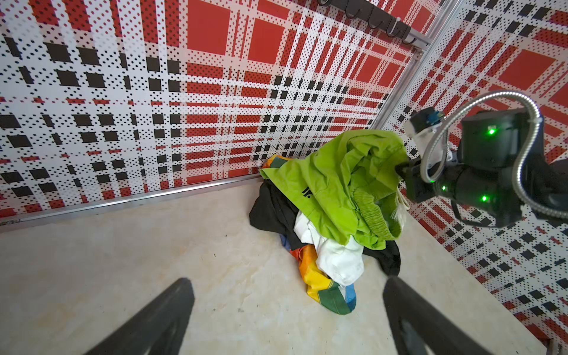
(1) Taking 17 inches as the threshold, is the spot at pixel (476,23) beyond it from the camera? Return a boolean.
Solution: true
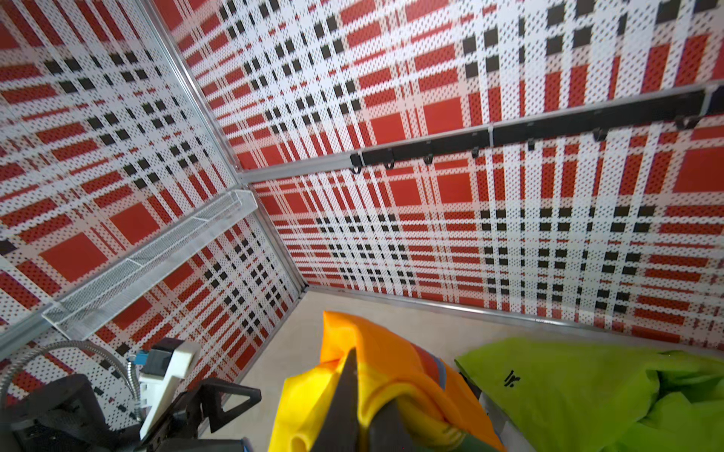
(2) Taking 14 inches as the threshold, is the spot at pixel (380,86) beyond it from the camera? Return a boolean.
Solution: true
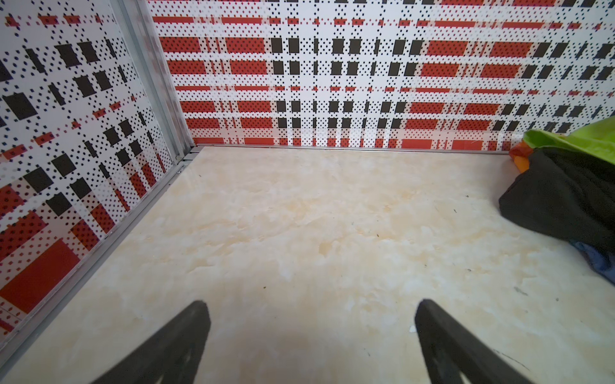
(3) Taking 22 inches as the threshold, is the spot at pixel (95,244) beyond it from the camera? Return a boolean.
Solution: false
